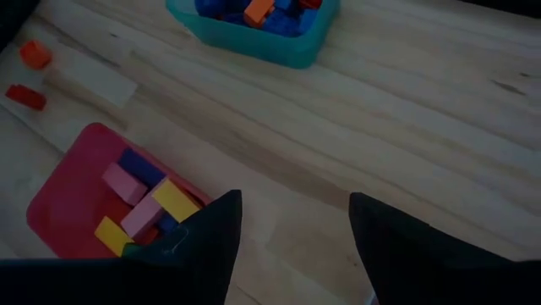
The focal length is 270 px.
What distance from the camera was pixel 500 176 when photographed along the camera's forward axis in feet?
0.82

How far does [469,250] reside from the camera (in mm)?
62

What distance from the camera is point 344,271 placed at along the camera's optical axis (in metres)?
0.26

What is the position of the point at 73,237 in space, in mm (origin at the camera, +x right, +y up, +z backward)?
(-218, -91, -297)

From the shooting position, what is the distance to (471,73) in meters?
0.28

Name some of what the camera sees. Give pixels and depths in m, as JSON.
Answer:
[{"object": "teal tub", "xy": [279, 42], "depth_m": 0.282}, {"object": "red tub", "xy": [63, 203], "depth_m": 0.310}]

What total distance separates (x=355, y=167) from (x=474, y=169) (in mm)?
108

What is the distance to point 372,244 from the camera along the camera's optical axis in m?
0.09

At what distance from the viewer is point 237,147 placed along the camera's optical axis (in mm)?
321

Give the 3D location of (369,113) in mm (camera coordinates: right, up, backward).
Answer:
(104, 44, -295)

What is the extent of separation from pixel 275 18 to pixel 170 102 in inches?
6.72

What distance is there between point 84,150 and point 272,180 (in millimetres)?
212

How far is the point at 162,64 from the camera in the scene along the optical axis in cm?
38.2

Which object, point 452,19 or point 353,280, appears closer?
point 353,280

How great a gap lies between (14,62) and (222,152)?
0.43m

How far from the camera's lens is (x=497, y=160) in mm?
253

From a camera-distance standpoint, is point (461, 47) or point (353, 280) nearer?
point (353, 280)

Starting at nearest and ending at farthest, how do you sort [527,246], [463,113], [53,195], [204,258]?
[204,258] → [527,246] → [463,113] → [53,195]
